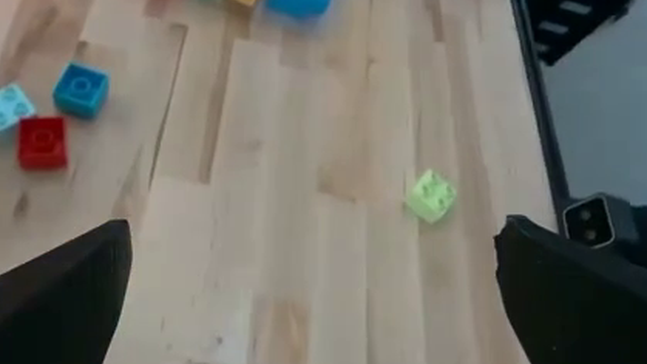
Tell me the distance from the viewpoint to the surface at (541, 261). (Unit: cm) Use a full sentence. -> Along the camera's viewing axis, the surface at (541, 261) is 9.4 centimetres out.
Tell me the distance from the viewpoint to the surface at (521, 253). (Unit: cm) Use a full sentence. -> Along the camera's viewing axis, the surface at (521, 253) is 10.0 centimetres out.
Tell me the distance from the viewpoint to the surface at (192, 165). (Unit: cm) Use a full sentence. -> Along the camera's viewing axis, the surface at (192, 165) is 38.6 centimetres out.
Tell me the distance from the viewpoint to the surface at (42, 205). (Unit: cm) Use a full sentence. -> Along the camera's viewing axis, the surface at (42, 205) is 33.4 centimetres out.
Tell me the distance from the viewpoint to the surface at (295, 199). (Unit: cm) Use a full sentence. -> Along the camera's viewing axis, the surface at (295, 199) is 40.5 centimetres out.
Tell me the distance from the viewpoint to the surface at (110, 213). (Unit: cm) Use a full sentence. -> Along the camera's viewing axis, the surface at (110, 213) is 34.9 centimetres out.
